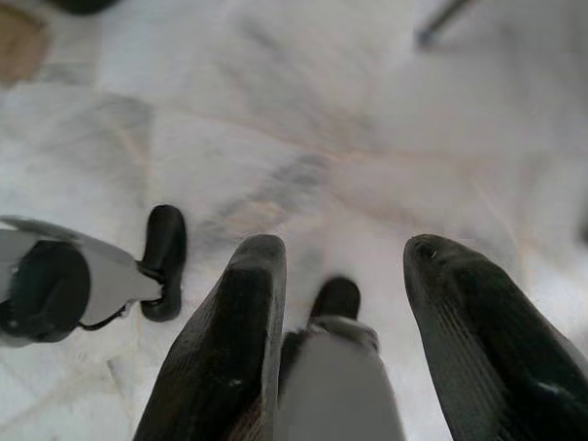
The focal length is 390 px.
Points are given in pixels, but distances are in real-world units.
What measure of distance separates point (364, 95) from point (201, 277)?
420mm

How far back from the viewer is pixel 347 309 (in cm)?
61.6

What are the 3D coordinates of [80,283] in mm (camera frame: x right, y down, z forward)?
(-193, 57, 350)

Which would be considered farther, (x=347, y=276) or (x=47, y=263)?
(x=347, y=276)

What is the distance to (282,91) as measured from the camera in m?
0.682

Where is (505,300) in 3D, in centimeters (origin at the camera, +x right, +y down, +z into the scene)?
(3.5, 1.3, 6.4)

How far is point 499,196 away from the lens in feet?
2.067

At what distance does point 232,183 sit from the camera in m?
0.683

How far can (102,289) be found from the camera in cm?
39.7

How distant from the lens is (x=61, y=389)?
2.326 feet

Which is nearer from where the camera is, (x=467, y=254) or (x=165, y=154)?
(x=467, y=254)

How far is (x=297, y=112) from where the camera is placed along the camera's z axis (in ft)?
2.218

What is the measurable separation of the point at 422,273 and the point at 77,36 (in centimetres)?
96.7

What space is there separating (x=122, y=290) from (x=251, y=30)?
510 millimetres

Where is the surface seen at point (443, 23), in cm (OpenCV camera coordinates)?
(24.7, -32.6, 64.7)

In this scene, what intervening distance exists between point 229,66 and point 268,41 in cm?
8.2

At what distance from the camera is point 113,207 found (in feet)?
2.336

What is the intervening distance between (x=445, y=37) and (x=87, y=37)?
2.334 ft

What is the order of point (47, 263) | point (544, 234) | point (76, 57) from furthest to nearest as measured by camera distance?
point (76, 57) → point (544, 234) → point (47, 263)

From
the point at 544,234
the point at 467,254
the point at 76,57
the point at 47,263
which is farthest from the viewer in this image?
the point at 76,57

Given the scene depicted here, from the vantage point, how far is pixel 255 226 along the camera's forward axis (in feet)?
2.210

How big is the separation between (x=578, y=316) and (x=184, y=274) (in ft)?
2.103

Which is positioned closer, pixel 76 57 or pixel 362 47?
pixel 362 47
